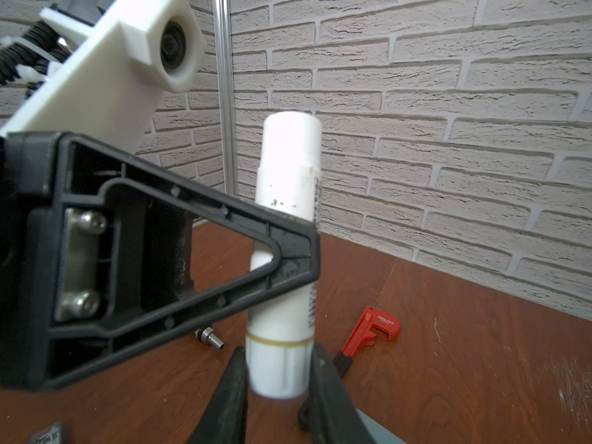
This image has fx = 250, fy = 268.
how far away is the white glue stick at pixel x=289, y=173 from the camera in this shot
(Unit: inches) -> 3.3
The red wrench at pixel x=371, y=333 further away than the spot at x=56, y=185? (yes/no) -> yes
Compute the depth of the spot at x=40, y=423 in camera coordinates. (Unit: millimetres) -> 271
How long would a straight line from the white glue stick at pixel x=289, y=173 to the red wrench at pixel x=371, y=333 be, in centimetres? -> 37.4
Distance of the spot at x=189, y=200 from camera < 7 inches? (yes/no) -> yes
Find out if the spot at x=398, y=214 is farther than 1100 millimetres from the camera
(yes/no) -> no
